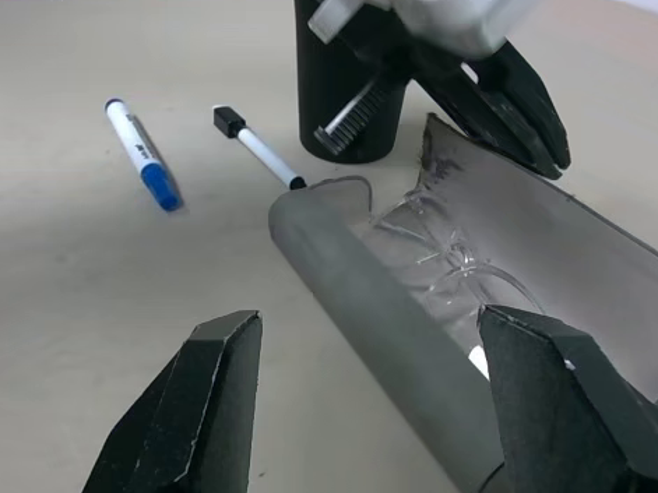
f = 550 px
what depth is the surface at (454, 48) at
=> About 6.3 in.
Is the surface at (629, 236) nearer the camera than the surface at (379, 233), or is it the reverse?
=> The surface at (629, 236).
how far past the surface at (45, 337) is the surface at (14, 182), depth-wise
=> About 3.4 in.
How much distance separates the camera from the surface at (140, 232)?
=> About 10.2 in.
